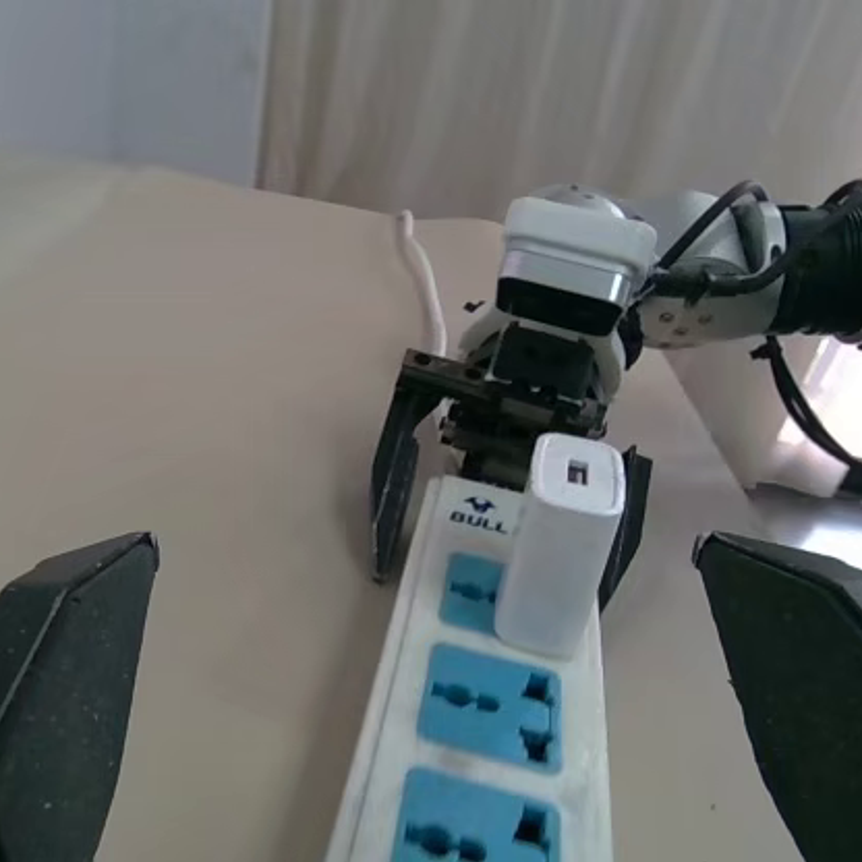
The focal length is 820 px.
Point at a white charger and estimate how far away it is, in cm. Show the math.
Position in the image: (575, 498)
Opposite edges: (535, 652), (588, 441)
Apparent size = √((588 − 535)² + (652 − 441)²) = 218 px
Actual size ≈ 5.6 cm
Distance from the camera = focal length × actual size / apparent size = 820 × 5.6 / 218 = 21.1 cm
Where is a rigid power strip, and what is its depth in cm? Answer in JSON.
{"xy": [467, 860], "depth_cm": 16.2}
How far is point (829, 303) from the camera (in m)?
0.333
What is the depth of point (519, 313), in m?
0.282
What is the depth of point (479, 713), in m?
0.191
